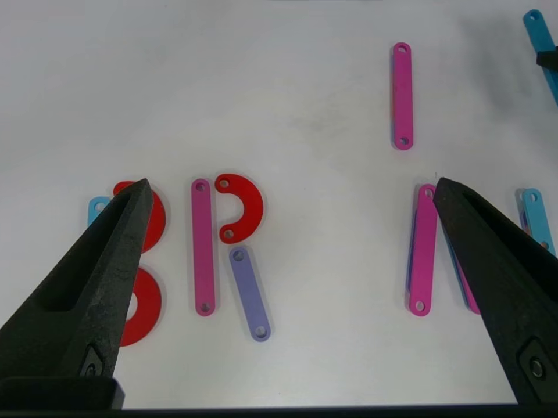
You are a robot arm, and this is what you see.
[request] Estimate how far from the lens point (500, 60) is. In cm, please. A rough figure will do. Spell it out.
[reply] Forty-five centimetres.
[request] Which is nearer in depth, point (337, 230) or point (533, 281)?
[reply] Point (533, 281).
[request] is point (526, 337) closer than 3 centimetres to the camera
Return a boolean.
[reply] False
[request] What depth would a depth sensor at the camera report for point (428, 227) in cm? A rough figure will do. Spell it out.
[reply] Thirty-seven centimetres.
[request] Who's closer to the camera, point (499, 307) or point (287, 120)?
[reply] Point (499, 307).
